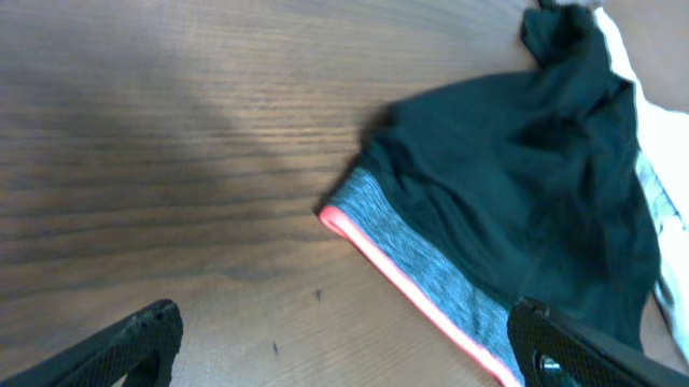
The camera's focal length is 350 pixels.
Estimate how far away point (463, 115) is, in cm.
33.0
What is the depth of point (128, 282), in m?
0.161
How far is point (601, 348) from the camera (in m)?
0.065
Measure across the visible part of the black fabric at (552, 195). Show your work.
True size ≈ 31.9 cm
Opposite edges: (469, 80), (640, 317)
Size in the image = √((640 - 469)² + (317 - 80)²) = 292 px
